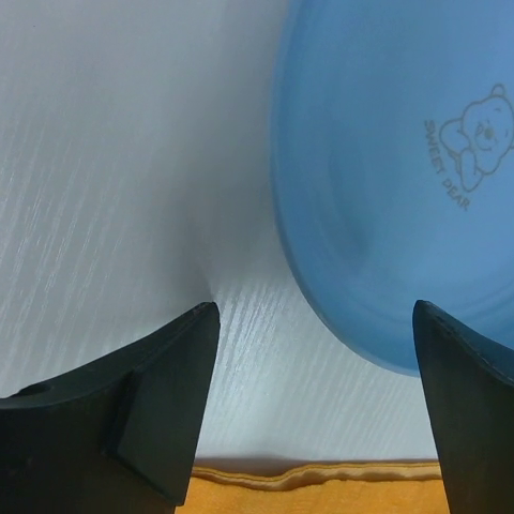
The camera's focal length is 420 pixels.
- the cloth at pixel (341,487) from gripper fingertips: 11.6 cm
- the plate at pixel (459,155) L/R of the gripper: Right
- the plate forward offset from fingertips along the gripper's axis: 6.1 cm
